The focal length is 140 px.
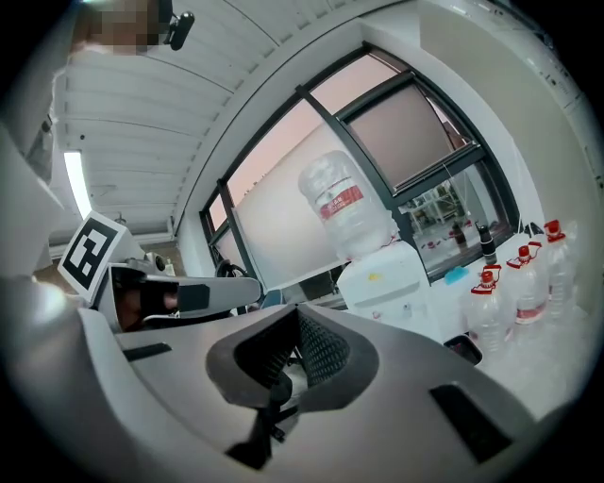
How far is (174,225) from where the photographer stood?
2744 millimetres

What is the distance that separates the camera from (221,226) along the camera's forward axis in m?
2.175

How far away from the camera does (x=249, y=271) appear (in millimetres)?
1862

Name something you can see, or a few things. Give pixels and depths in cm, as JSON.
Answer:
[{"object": "dispenser", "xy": [382, 276], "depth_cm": 42.8}]

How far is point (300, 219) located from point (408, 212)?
3.073 feet

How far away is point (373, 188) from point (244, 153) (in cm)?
173.8

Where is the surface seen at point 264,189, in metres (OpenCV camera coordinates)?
(-0.424, -0.586, 1.623)

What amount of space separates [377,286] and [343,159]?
0.506 metres

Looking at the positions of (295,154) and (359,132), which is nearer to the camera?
(359,132)

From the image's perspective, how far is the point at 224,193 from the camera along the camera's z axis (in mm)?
2033

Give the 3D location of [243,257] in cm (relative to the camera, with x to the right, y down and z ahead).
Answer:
(-77.8, 26.1, 188.5)

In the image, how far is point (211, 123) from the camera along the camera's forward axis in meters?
1.368

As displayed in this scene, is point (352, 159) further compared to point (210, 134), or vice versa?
point (210, 134)

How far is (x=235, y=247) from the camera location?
2.146 meters

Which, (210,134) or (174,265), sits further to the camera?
(174,265)

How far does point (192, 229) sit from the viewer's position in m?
2.424

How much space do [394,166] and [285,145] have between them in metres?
1.112

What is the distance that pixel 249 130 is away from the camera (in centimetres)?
151.8
